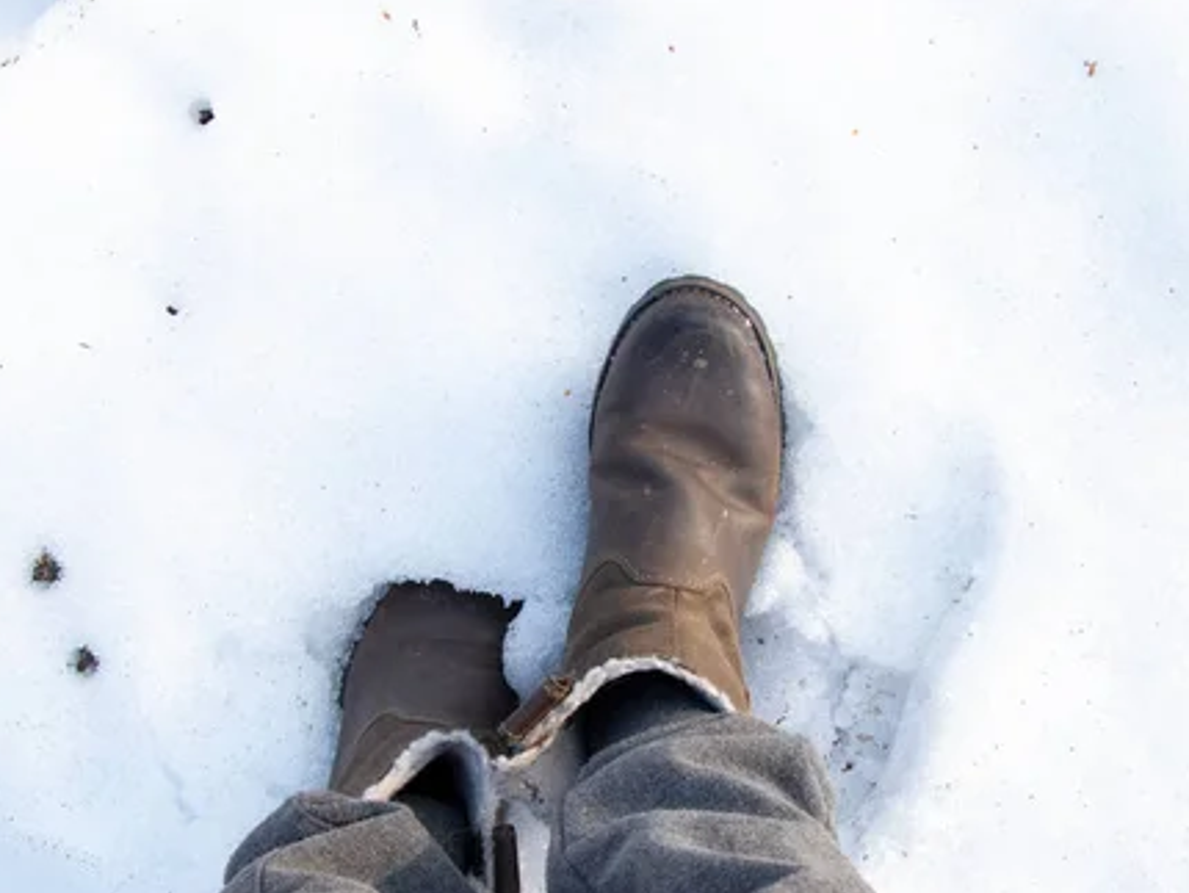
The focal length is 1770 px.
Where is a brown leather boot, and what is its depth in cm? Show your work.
Location: (673, 504)
Edge pixels: (535, 753), (723, 288)
Span in pixels = √((723 - 535)² + (753 - 288)²) = 502 px
Physical span ≈ 25.0 cm
Depth = focal length × physical span / span in pixels = 1770 × 25.0 / 502 = 88.1 cm
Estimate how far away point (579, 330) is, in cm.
89.9
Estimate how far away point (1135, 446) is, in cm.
87.2
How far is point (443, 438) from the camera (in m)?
0.88
